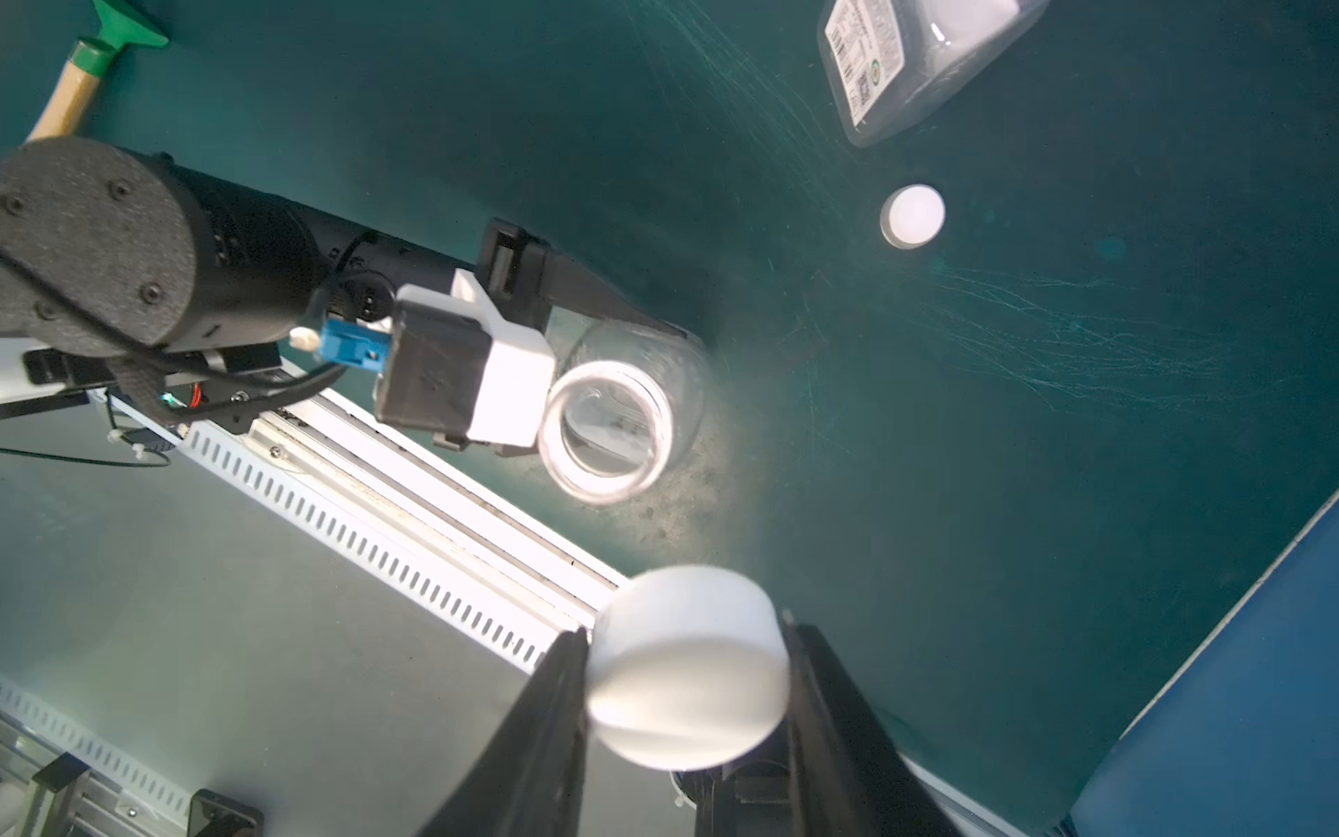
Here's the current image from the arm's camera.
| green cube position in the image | not in the image |
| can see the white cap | true |
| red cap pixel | not in frame |
